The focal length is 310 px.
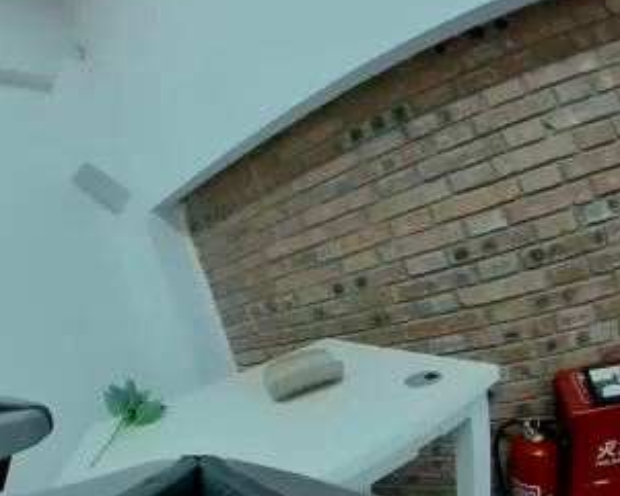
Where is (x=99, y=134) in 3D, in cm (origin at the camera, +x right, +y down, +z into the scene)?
(-84.6, -52.7, 110.9)

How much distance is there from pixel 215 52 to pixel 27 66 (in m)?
0.844

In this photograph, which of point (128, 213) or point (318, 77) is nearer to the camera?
point (318, 77)

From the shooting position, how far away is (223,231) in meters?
1.170

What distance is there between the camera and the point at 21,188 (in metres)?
0.756

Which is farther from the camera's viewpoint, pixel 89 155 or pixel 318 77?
pixel 89 155

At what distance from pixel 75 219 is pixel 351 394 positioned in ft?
3.400

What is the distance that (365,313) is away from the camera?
0.991 meters

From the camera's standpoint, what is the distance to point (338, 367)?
0.622m

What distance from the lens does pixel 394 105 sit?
3.012 feet

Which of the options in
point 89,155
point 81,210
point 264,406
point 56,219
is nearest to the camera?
point 264,406

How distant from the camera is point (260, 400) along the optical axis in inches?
25.22

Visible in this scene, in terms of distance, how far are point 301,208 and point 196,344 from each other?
62.6cm

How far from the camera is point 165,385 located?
3.104ft

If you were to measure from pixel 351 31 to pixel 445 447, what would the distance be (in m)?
1.228

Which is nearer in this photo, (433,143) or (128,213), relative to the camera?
(433,143)

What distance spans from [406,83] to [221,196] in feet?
2.358

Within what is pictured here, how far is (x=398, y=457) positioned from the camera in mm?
393

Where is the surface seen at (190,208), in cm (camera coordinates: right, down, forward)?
(-47.7, -17.3, 122.1)

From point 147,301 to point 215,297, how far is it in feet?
0.930

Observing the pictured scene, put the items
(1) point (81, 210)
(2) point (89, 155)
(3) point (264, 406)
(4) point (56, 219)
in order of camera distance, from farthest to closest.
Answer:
(2) point (89, 155)
(1) point (81, 210)
(4) point (56, 219)
(3) point (264, 406)

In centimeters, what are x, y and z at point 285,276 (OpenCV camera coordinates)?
(-8.2, 9.8, 108.7)

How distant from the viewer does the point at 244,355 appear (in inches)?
46.26
